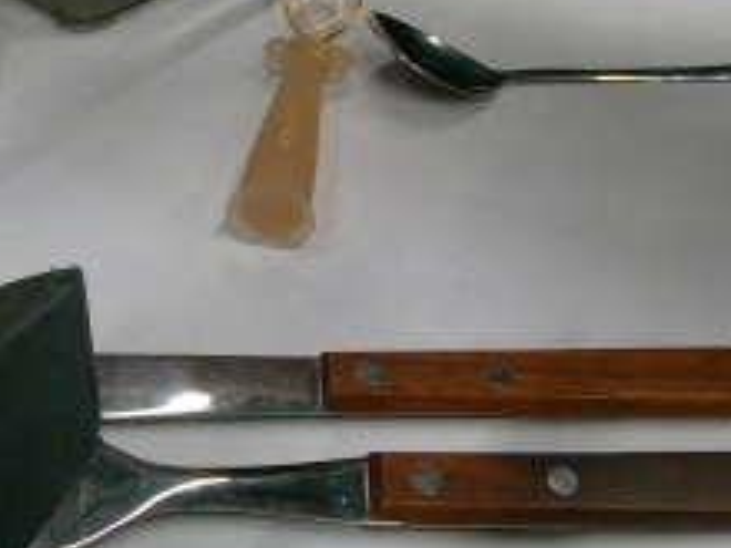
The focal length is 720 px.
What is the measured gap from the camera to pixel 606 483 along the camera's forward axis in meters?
0.141

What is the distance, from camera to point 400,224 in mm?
194

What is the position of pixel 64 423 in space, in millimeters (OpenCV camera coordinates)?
(-33, 16, 80)

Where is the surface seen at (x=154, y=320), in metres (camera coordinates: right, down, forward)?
(-0.047, 0.010, 0.163)

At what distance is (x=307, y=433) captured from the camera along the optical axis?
0.492ft

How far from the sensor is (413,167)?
209 millimetres

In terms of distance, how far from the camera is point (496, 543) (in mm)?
141

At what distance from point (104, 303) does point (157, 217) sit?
0.095 feet

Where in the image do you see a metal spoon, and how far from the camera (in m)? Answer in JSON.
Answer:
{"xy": [436, 58], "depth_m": 0.230}

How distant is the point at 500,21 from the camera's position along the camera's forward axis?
27.1cm

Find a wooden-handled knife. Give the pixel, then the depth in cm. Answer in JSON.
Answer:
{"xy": [510, 383], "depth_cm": 15.3}

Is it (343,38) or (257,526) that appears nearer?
(257,526)

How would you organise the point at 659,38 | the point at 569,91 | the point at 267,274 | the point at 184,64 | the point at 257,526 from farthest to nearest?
the point at 659,38 > the point at 569,91 > the point at 184,64 > the point at 267,274 > the point at 257,526

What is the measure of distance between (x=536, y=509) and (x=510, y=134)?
0.127m

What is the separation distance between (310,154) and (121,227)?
5.1cm

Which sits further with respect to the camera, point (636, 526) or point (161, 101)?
point (161, 101)

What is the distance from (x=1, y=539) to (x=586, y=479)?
0.348 feet

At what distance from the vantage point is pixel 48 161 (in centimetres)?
19.0

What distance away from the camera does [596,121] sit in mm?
237

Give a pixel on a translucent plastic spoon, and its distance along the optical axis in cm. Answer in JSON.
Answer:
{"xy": [290, 131], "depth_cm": 19.0}
